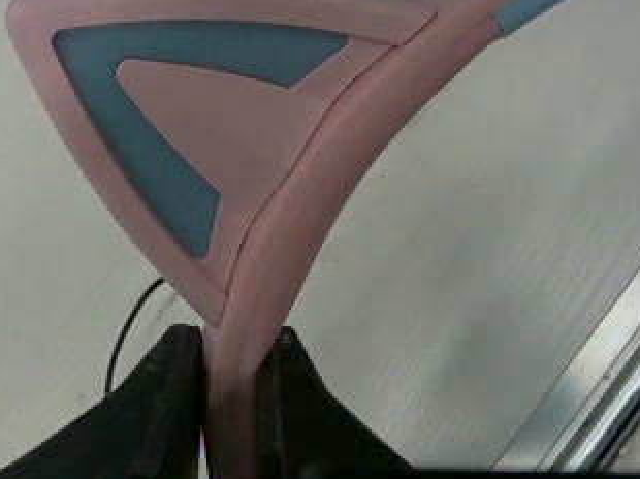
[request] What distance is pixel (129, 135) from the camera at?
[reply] around 10 centimeters
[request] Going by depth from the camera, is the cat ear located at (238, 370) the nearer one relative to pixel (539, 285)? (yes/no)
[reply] yes
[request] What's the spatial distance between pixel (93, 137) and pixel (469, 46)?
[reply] around 5 centimeters
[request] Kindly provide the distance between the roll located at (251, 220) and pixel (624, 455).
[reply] not found
